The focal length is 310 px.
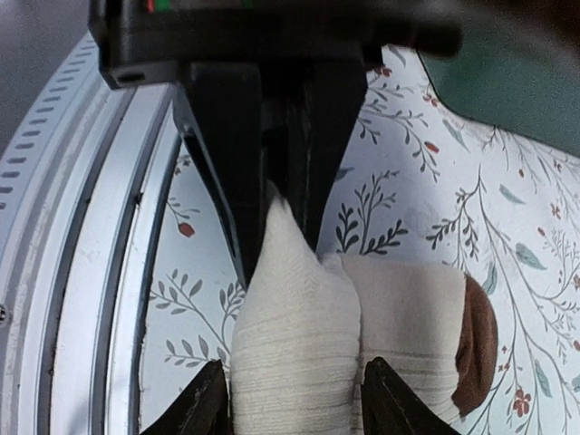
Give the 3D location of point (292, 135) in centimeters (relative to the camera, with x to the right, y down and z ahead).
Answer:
(0.0, -2.5, 9.4)

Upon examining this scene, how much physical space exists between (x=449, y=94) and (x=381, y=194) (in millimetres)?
111

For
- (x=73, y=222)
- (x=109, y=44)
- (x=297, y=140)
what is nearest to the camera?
(x=109, y=44)

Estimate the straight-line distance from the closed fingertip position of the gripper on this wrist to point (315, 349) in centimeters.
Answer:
2.1

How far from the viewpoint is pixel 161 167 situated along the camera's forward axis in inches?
5.95

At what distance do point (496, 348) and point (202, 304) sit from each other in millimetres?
129

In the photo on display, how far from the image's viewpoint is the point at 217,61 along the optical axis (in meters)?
0.067

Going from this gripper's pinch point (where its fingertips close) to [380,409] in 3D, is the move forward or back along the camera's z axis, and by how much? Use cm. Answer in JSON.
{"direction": "back", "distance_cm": 2.4}

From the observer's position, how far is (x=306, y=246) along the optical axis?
95mm

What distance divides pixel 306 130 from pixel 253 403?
80mm

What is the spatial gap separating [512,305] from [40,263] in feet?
0.814

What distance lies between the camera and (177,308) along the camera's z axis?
119mm

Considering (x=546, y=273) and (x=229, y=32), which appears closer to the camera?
(x=229, y=32)

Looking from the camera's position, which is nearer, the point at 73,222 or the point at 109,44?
the point at 109,44

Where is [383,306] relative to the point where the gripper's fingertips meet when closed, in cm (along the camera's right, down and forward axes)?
(3.6, -1.5, 2.4)

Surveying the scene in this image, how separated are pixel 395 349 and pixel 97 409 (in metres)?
0.125

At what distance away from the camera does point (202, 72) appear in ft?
0.217

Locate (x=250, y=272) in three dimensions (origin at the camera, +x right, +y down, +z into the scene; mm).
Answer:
(-14, 19, 101)

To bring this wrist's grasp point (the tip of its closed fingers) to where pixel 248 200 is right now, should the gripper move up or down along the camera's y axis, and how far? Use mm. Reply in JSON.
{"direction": "up", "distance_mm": 56}

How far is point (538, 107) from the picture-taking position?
0.175m

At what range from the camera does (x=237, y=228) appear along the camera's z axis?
9.1 cm

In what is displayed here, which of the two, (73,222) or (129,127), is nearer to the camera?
(73,222)

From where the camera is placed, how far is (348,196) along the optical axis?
15.6 centimetres

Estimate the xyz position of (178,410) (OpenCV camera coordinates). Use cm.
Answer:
(-2.8, 4.8, 6.2)

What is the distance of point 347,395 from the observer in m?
0.078

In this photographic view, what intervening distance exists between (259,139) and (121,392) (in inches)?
4.39

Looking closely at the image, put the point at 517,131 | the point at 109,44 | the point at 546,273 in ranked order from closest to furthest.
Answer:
the point at 109,44 < the point at 546,273 < the point at 517,131
